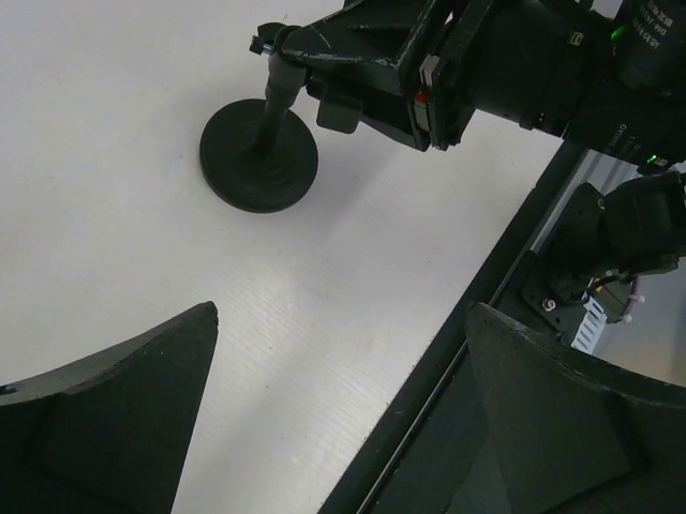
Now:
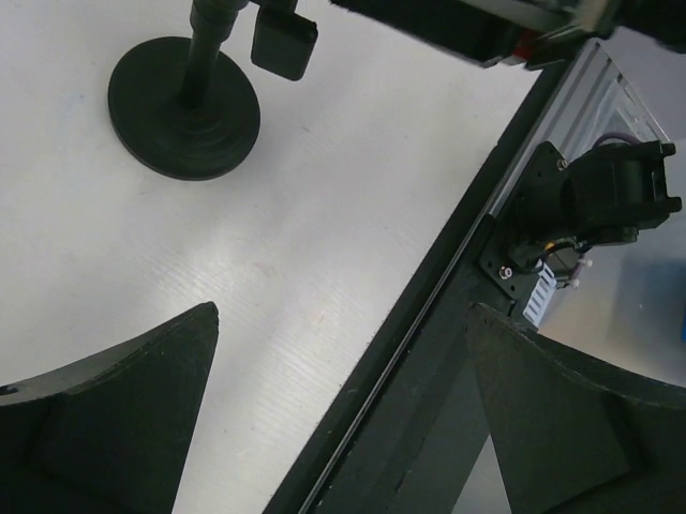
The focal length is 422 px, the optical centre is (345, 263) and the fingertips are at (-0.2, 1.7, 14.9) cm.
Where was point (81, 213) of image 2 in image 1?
[174, 242]
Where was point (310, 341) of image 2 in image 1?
[360, 361]
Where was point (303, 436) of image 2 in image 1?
[352, 449]
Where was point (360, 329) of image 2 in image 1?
[406, 353]
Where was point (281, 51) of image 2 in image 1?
[338, 116]
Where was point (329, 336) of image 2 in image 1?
[377, 358]
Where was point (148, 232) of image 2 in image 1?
[224, 258]
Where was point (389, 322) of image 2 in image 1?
[434, 348]
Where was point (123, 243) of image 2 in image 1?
[204, 267]
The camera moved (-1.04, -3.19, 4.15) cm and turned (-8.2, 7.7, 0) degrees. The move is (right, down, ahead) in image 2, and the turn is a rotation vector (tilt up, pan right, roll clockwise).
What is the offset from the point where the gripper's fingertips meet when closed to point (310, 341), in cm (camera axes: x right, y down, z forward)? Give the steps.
Match in image 1: (360, 361)
Lens distortion: small
Without the rotation = (360, 361) rotated by (8.2, -7.7, 0) degrees = (303, 299)
Shift in y = 299 − 341 = -42 px
Pixels from centre = 299 − 263 = 36 px
Depth = (focal length × move down − pixels from centre × move ahead) / shift = (422 × (-3.19) − 36 × 4.15) / (-42) = (-1346.18 − 149.4) / (-42) = -1495.58 / (-42) = 35.6 cm
Right of the camera = (x − centre x) × depth / focal length = (310 − 345) × 35.6 / 422 = -3.0 cm
Down from the camera = (y − centre y) × depth / focal length = (341 − 263) × 35.6 / 422 = 6.6 cm
Offset = (right, down, depth) − fingertips = (-3.0, 6.6, 35.6) − (-0.2, 1.7, 14.9) = (-2.8, 4.9, 20.7) cm
Would the fingertips close on that exact spot? no
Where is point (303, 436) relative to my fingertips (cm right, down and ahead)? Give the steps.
Match in image 1: (352, 449)
Lens distortion: small
Without the rotation = (352, 449) rotated by (8.2, -7.7, 0) degrees = (296, 382)
Shift in y = 382 − 436 = -54 px
Pixels from centre = 382 − 263 = 119 px
Depth = (focal length × move down − pixels from centre × move ahead) / shift = (422 × (-3.19) − 119 × 4.15) / (-54) = (-1346.18 − 493.85) / (-54) = -1840.03 / (-54) = 34.1 cm
Right of the camera = (x − centre x) × depth / focal length = (303 − 345) × 34.1 / 422 = -3.4 cm
Down from the camera = (y − centre y) × depth / focal length = (436 − 263) × 34.1 / 422 = 14.0 cm
Offset = (right, down, depth) − fingertips = (-3.4, 14.0, 34.1) − (-0.2, 1.7, 14.9) = (-3.2, 12.3, 19.2) cm
Would the fingertips close on that exact spot? no
